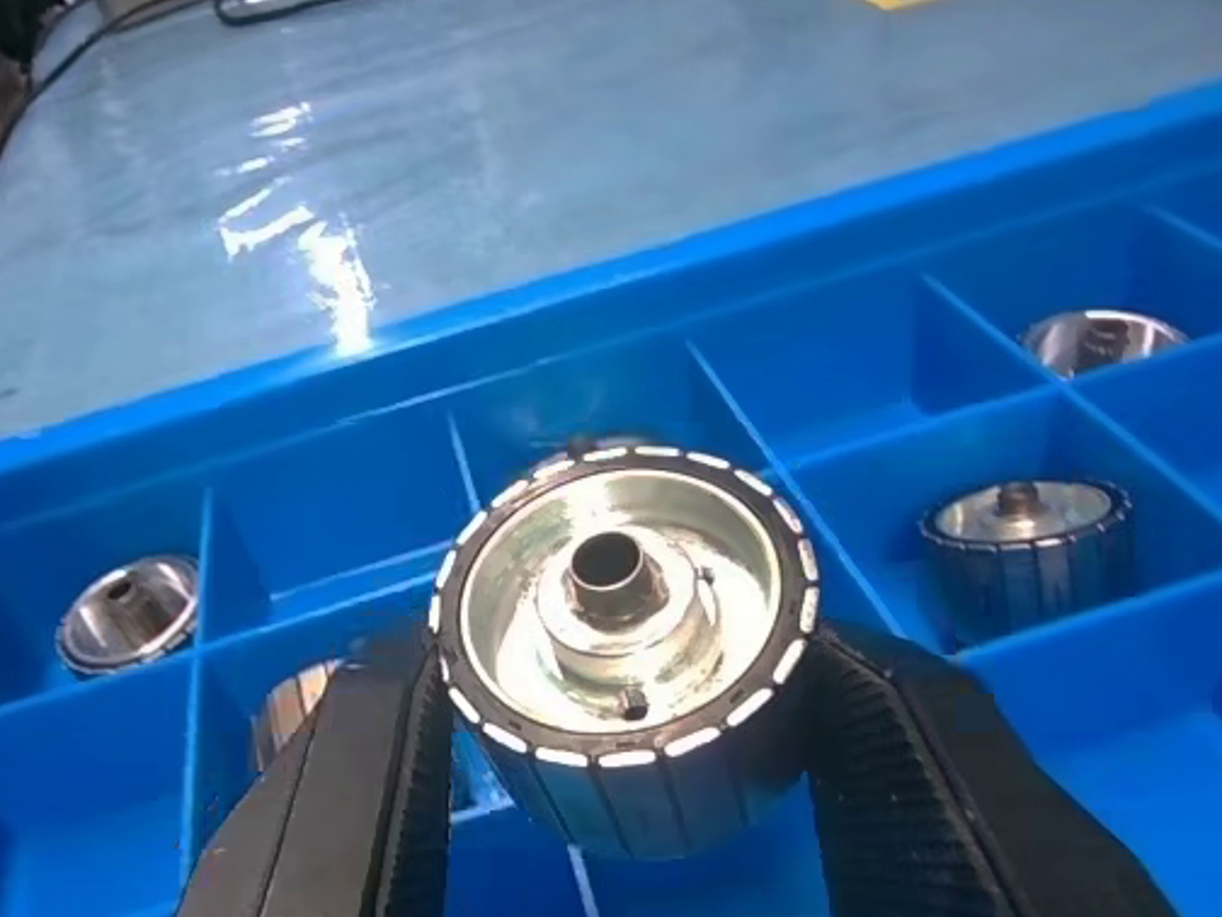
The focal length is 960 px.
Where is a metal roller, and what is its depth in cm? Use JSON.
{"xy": [626, 639], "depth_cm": 8.6}
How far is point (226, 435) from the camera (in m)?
0.18
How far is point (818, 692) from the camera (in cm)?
8.9
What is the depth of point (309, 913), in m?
0.06
